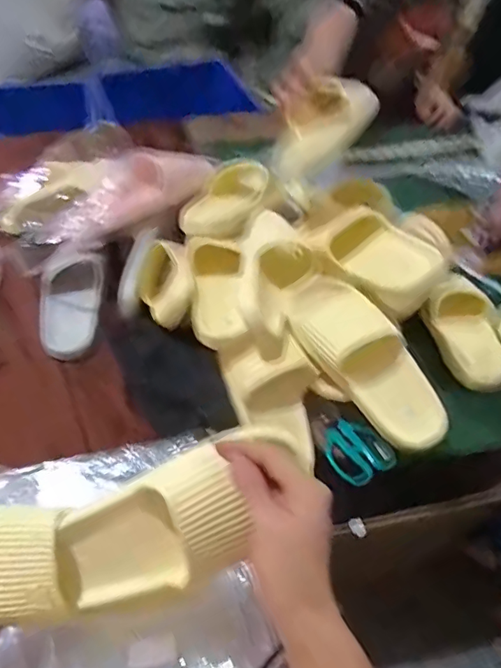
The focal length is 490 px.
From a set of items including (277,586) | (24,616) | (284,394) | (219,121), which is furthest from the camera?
(219,121)

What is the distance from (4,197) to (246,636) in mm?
887

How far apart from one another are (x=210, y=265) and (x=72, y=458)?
0.332m

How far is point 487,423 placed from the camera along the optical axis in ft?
2.583

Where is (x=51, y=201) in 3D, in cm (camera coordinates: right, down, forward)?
(-39.1, -25.0, 95.4)

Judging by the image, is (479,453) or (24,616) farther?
(479,453)

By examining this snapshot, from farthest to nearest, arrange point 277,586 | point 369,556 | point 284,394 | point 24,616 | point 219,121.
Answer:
point 219,121
point 369,556
point 284,394
point 24,616
point 277,586

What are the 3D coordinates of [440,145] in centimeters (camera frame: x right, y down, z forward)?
(43.4, -43.3, 135.9)

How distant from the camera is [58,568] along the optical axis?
0.372 meters

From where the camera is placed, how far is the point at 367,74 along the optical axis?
150.1 centimetres

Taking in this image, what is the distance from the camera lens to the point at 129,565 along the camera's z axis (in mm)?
377

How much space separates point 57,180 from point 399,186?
0.794 m

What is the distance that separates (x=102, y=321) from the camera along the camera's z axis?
0.818m

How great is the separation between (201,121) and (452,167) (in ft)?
1.931

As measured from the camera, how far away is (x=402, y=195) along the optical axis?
4.303ft

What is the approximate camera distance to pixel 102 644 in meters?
0.437

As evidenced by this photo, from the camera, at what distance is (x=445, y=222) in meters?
1.264

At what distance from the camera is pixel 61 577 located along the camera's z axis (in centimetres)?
37.2

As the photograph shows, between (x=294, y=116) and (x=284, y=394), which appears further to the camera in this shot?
(x=294, y=116)

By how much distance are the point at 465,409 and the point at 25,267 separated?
2.480 feet

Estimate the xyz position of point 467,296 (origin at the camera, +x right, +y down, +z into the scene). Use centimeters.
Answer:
(34.8, -5.0, 90.5)

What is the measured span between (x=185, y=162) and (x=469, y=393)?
61.5cm
